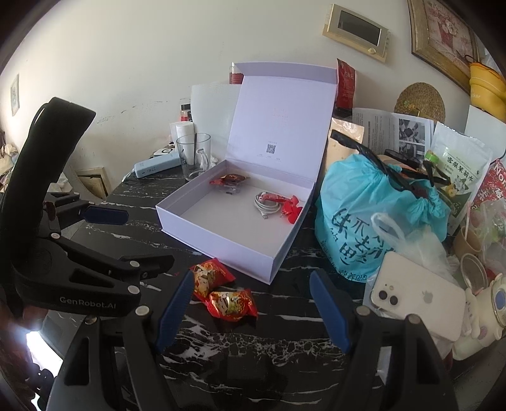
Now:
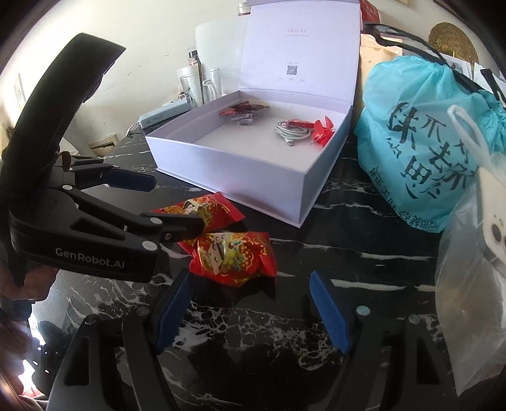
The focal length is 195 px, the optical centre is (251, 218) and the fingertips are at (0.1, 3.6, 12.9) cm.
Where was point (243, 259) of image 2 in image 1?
[239, 307]
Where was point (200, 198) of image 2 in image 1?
[205, 264]
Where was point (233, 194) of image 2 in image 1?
[225, 260]
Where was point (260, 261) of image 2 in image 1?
[248, 308]
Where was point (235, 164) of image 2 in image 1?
[226, 243]
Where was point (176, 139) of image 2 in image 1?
[179, 214]
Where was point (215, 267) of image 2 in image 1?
[223, 312]
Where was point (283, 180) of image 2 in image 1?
[259, 258]
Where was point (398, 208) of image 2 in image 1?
[337, 269]
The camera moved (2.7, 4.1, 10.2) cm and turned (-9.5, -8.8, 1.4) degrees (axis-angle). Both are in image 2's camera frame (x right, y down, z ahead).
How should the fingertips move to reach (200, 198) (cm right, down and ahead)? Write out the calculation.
In image 1: (205, 264)
Lens distortion: small
Corrected for the turn = (205, 264) rotated by (9.5, 8.8, -1.4) degrees = (237, 231)
Disparity in x = 237 - 200 = 37 px
Pixels from centre = 237 - 251 = -14 px
Depth = (focal length × move right - pixels from centre × move ahead) / disparity = (195 × 2.7 - (-14) × 10.2) / 37 = (526.5 - (-142.8)) / 37 = 669.3 / 37 = 18.1 cm
Right of the camera ≈ -4.9 cm
Down from the camera ≈ -2.0 cm
Offset = (right, down, depth) - fingertips = (-4.9, -2.0, 18.1) - (0.1, 3.6, 12.9) = (-5.0, -5.6, 5.2) cm
Between the fingers? no
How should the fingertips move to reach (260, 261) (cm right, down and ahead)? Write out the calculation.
In image 1: (248, 308)
Lens distortion: small
Corrected for the turn = (248, 308) rotated by (9.5, 8.8, -1.4) degrees = (279, 272)
Disparity in x = 279 - 260 = 19 px
Pixels from centre = 279 - 251 = 28 px
Depth = (focal length × move right - pixels from centre × move ahead) / disparity = (195 × 2.7 - 28 × 10.2) / 19 = (526.5 - 285.6) / 19 = 240.9 / 19 = 12.7 cm
Right of the camera = (x - centre x) × depth / focal length = (260 - 251) × 12.7 / 195 = 0.6 cm
Down from the camera = (y - centre y) × depth / focal length = (261 - 218) × 12.7 / 195 = 2.8 cm
Offset = (right, down, depth) - fingertips = (0.6, 2.8, 12.7) - (0.1, 3.6, 12.9) = (0.5, -0.8, -0.2) cm
Between the fingers? yes
